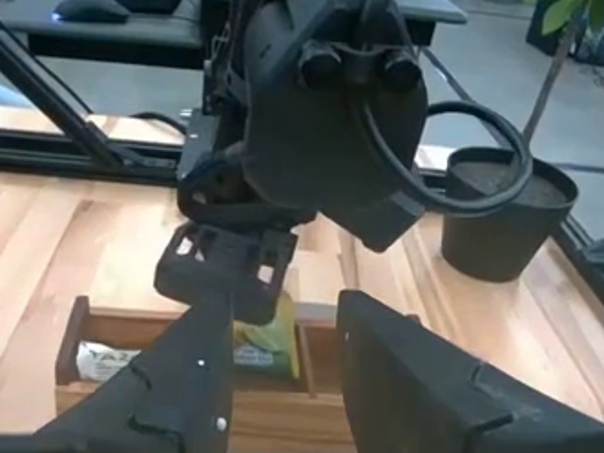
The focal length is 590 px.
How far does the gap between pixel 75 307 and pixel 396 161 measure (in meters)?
0.274

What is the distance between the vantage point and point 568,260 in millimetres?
656

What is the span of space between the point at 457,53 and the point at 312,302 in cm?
426.8

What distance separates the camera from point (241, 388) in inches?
14.53

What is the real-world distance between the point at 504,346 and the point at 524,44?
4.876m

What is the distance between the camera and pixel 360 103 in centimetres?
18.6

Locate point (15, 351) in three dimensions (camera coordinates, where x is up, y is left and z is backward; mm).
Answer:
(-95, 216, -427)

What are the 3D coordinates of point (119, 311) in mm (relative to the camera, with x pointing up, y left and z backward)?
(-60, 130, -410)

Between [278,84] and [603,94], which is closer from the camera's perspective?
[278,84]

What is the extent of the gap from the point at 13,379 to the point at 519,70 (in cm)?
436.0

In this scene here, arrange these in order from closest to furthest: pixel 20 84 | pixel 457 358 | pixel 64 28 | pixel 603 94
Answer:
1. pixel 457 358
2. pixel 20 84
3. pixel 64 28
4. pixel 603 94

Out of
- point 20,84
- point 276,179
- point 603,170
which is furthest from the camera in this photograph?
point 603,170

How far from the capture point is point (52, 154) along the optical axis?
0.659m

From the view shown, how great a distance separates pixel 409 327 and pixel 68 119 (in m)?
0.606

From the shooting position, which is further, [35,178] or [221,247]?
[35,178]

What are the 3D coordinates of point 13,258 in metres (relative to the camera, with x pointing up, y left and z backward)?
(-0.030, 0.264, -0.516)

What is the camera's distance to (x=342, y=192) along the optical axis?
0.206 metres

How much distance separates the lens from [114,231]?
1.892 ft

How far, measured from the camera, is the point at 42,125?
0.744 meters

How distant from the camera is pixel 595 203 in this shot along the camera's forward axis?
9.040 ft

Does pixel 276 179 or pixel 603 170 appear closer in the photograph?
pixel 276 179

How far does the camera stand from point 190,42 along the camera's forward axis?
949 millimetres

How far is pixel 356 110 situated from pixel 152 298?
1.182 ft
